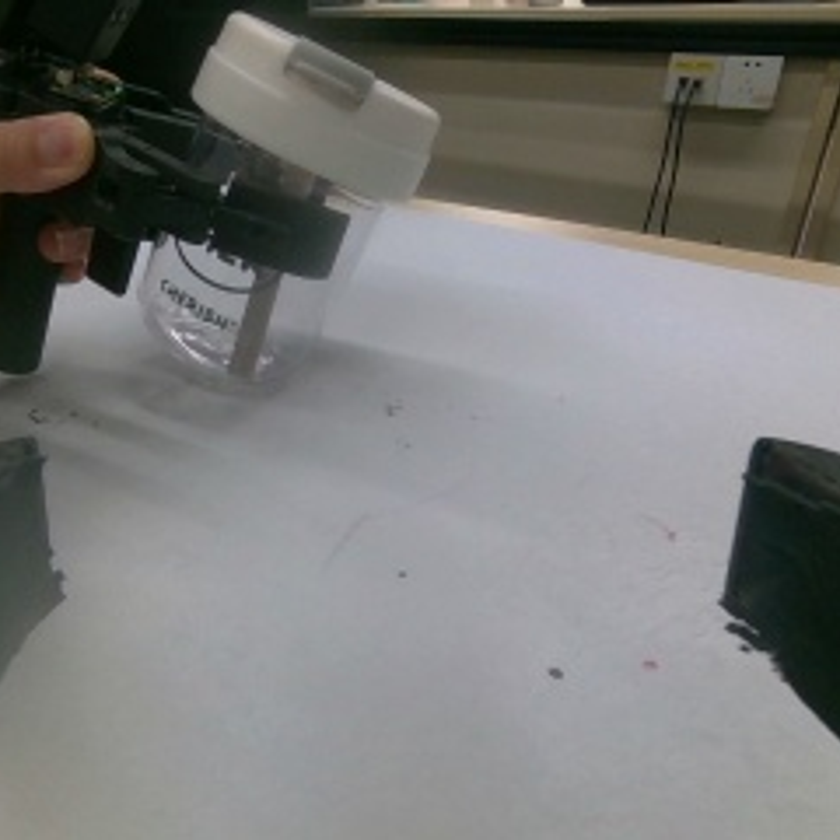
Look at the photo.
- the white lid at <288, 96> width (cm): 3.2
